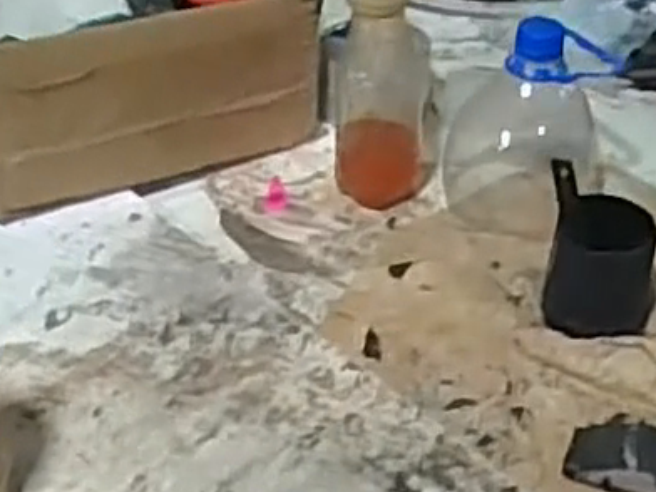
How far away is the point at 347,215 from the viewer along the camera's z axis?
2.564 feet

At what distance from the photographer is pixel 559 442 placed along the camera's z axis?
2.000ft

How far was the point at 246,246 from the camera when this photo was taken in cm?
75.2

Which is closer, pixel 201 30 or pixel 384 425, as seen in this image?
pixel 384 425

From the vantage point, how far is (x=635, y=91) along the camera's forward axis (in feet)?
2.98

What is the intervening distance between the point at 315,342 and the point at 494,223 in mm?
172

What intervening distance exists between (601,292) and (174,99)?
0.30m

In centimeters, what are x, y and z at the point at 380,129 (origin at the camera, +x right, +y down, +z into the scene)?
(3.6, -7.9, 76.6)

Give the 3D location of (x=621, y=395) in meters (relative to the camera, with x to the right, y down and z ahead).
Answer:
(0.164, 0.084, 0.634)

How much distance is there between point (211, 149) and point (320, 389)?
0.24m

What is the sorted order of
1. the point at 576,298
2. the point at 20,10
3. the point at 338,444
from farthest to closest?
the point at 20,10, the point at 576,298, the point at 338,444

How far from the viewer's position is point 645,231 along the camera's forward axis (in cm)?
65.7

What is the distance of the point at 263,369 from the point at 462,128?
246 mm

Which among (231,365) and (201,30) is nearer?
(231,365)

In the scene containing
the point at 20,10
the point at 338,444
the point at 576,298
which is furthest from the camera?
the point at 20,10

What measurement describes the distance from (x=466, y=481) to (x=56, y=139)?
33.9cm

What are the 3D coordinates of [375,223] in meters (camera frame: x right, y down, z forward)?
(0.032, -0.015, 0.771)

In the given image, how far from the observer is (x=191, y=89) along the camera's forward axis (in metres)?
0.76

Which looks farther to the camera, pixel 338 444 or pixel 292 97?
pixel 292 97

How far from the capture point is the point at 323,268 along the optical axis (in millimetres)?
736

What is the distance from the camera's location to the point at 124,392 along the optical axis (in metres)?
0.63

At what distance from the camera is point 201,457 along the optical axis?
1.941ft

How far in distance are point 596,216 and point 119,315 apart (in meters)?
0.29
